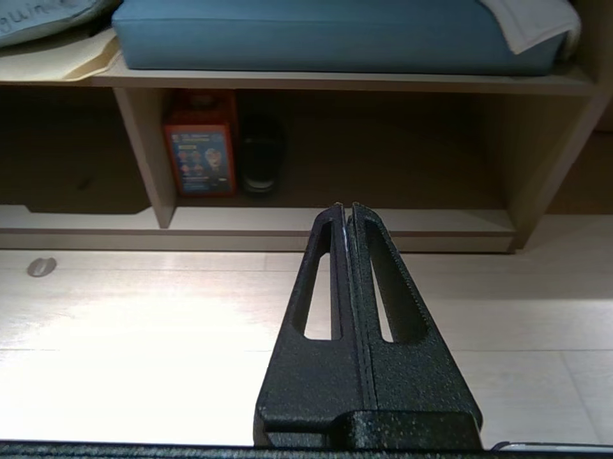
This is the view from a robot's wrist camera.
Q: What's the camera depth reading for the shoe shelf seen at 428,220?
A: It's roughly 94.4cm from the lens.
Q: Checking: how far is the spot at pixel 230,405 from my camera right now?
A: 73.3cm.
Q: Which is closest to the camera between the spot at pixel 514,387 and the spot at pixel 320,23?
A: The spot at pixel 320,23 is the nearer one.
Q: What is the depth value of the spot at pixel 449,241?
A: Depth: 94.2cm.
